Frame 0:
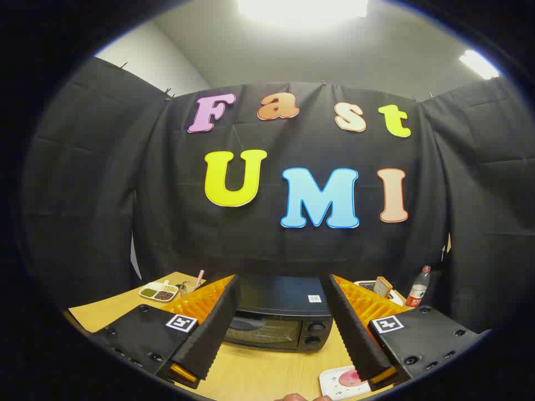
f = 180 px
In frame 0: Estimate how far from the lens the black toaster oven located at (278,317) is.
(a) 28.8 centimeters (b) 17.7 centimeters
(a)
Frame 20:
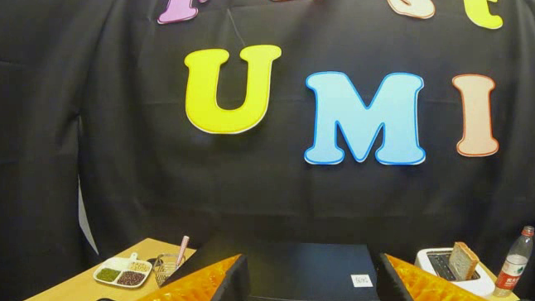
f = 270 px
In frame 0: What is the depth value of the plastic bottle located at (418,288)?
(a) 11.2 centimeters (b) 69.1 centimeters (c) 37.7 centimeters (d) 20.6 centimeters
(c)
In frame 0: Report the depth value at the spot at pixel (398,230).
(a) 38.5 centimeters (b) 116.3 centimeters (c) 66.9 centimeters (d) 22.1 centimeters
(c)
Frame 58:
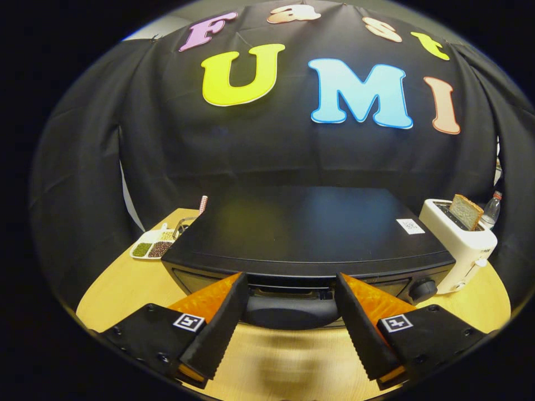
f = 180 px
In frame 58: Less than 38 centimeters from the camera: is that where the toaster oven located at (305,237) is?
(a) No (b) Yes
(b)
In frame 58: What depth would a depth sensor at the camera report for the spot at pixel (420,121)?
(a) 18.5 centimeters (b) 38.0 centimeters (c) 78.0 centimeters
(b)
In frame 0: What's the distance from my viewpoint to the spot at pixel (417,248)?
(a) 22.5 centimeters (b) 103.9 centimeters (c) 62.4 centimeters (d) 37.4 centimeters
(c)
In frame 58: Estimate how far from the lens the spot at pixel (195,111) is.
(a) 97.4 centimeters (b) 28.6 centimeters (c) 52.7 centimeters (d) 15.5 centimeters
(c)
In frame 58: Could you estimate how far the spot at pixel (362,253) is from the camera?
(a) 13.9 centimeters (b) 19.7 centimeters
(a)
